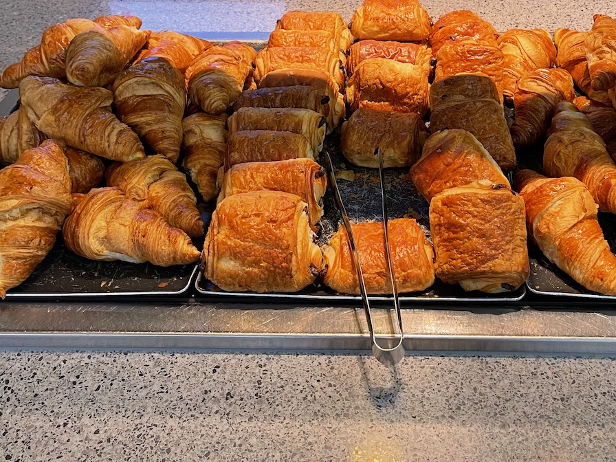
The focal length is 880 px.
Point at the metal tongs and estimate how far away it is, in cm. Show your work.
Position in the image: (399, 326)
Endpoints: (326, 150), (392, 365)
Span in pixels = √((392 - 326)² + (365 - 150)²) = 225 px
Actual span ≈ 19.0 cm
Depth = focal length × actual span / span in pixels = 880 × 19.0 / 225 = 74.3 cm
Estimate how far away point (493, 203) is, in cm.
78.1
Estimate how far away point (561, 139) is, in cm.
87.8
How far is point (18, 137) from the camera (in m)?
0.900
